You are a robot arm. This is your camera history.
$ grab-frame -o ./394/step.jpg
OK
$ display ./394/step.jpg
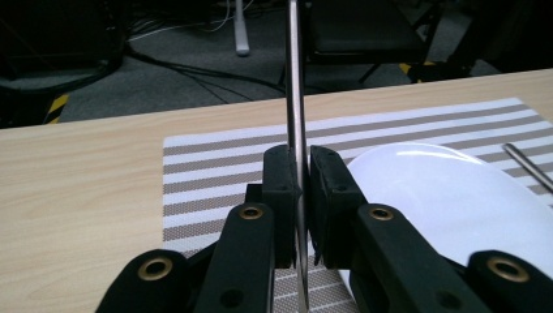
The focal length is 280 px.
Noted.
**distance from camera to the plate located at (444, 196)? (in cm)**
25.7 cm

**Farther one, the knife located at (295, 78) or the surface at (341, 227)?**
the knife located at (295, 78)

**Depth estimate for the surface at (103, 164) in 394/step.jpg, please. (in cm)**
26.9 cm

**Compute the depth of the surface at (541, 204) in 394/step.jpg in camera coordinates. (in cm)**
24.1 cm

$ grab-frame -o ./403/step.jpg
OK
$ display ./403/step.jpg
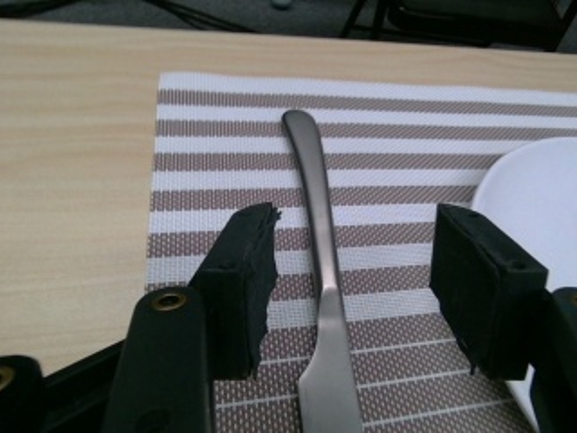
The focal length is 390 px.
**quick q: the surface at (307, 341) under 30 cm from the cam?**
yes

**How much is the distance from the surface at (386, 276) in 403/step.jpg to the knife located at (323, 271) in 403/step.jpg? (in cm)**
2.9 cm

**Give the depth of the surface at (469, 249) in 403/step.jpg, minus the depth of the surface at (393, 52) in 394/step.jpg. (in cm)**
-80.5 cm

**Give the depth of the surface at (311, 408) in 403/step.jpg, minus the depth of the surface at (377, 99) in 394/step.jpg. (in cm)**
-22.1 cm

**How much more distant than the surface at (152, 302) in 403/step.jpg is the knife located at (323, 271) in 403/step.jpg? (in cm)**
9.1 cm

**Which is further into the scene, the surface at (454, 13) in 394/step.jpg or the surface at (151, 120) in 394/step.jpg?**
the surface at (454, 13) in 394/step.jpg

